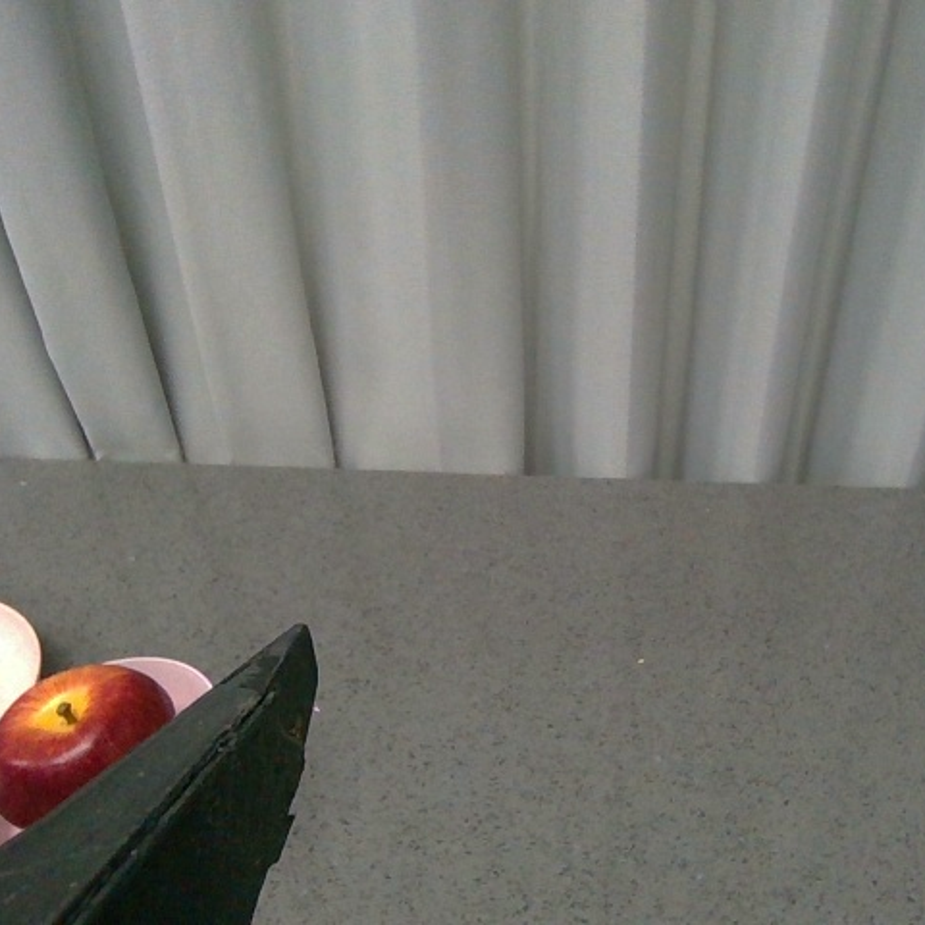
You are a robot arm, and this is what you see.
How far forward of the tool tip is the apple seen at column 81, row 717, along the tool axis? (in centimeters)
17.3 cm
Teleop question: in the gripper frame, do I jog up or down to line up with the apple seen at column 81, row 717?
down
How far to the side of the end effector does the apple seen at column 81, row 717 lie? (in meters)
left 0.228 m
